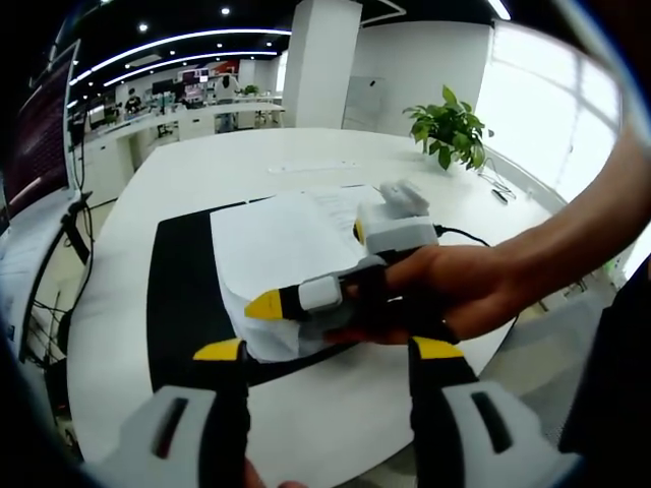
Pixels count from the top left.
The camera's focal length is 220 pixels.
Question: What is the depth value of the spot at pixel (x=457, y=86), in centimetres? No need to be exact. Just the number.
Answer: 167

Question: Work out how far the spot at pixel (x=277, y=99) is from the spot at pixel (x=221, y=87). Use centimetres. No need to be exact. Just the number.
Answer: 166

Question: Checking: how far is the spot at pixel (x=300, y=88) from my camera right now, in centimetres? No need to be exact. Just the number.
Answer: 220

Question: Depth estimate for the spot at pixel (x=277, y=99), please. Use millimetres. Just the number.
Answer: 4313

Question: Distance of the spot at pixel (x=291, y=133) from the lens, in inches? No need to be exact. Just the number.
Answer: 35

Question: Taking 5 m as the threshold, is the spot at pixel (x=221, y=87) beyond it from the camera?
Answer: No.

